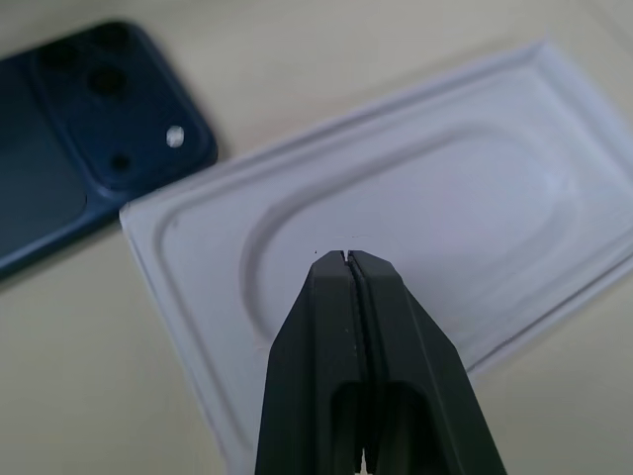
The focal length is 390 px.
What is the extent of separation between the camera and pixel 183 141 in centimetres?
13.9

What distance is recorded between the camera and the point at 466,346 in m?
0.119

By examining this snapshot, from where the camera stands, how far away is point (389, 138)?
0.151 metres

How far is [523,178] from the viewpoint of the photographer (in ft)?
0.504

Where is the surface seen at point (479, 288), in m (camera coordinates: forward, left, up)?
(0.128, -0.055, -0.017)

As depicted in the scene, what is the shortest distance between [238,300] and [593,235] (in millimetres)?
134

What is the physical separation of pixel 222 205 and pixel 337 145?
4.9cm

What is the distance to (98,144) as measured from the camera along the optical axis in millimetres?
138

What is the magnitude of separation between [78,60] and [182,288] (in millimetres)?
103

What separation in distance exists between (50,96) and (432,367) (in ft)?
0.522

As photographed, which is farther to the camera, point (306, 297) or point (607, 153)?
point (607, 153)

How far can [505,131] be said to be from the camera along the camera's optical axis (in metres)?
0.161

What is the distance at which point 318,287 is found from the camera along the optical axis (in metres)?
0.073

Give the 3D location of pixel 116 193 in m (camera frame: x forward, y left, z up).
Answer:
(0.131, 0.066, 0.015)

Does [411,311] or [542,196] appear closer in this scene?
[411,311]

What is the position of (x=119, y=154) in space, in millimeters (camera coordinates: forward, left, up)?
(136, 67, 29)

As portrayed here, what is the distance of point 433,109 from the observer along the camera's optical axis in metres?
0.159

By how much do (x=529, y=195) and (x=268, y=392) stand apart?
13.5 centimetres

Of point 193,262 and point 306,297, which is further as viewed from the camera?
point 193,262

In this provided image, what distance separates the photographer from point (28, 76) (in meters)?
0.145

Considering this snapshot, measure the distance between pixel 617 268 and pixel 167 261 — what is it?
0.157m
